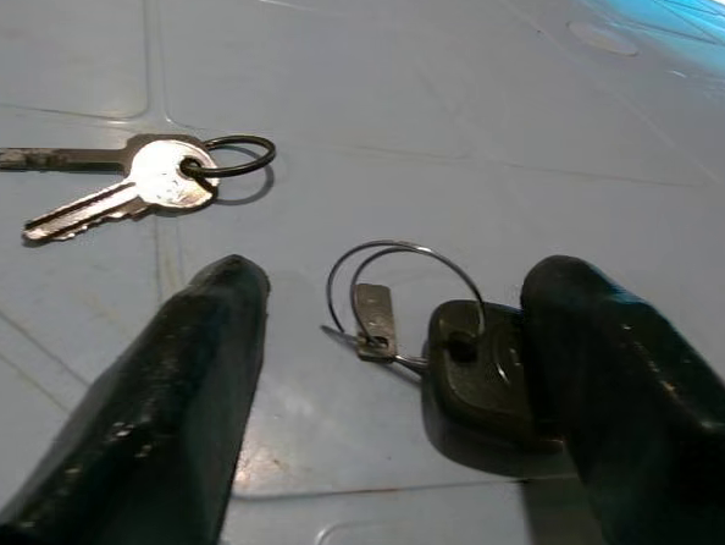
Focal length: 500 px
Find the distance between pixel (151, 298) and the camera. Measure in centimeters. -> Roughly 10.5 centimeters.
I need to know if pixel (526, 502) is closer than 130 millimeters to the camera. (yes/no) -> yes
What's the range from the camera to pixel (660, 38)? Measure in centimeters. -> Pixel (660, 38) sits about 35.9 centimeters away.
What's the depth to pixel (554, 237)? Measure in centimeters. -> 15.0 centimeters, roughly.
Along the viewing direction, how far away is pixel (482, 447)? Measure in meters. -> Roughly 0.095 meters.
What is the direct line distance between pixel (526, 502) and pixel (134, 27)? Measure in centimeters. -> approx 20.5 centimeters
